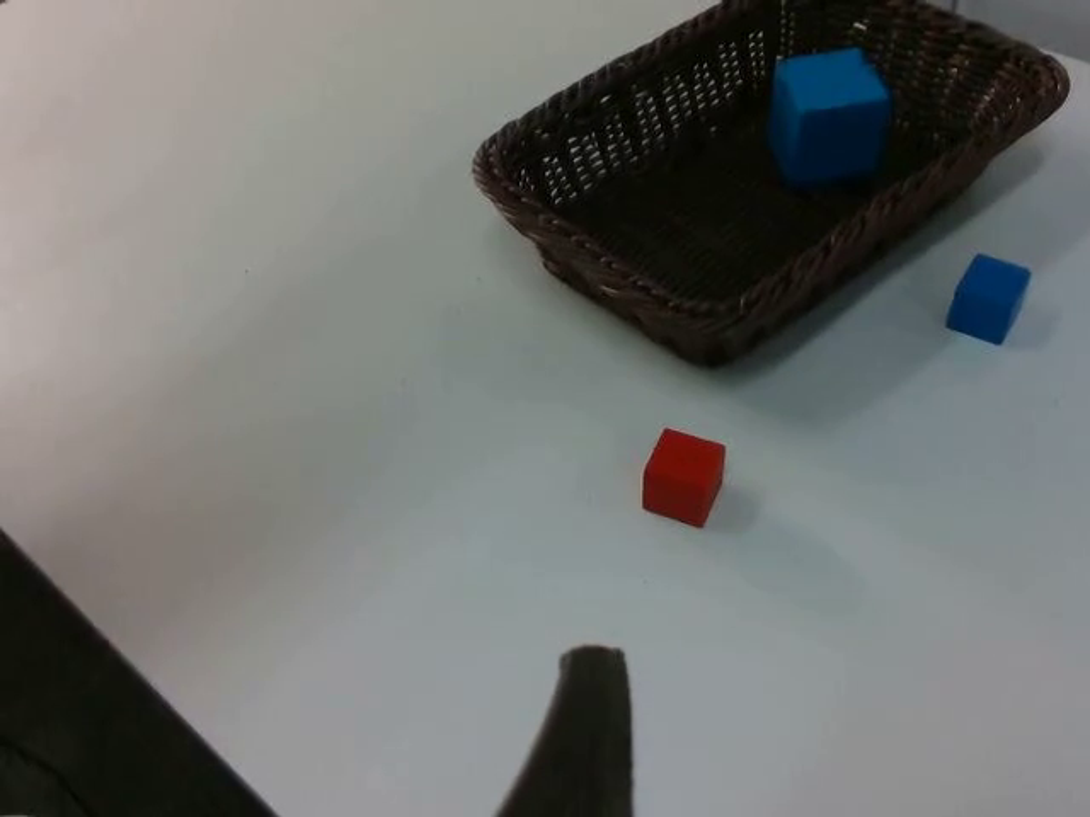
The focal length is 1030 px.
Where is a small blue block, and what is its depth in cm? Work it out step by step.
Location: (988, 297)
Edges: (975, 337), (1001, 259)
Apparent span = √((1001 − 975)² + (337 − 259)²) = 82 px
True span ≈ 4.0 cm
Depth = focal length × true span / apparent span = 1030 × 4.0 / 82 = 50.2 cm
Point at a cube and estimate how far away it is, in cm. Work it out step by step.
Location: (828, 116)
Edges: (831, 51), (831, 184)
Apparent span = 184 − 51 = 133 px
True span ≈ 7.2 cm
Depth = focal length × true span / apparent span = 1030 × 7.2 / 133 = 55.8 cm
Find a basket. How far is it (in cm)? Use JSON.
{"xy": [596, 256], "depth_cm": 50.2}
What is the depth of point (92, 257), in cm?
62.0
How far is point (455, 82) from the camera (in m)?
0.72
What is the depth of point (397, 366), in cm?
54.8
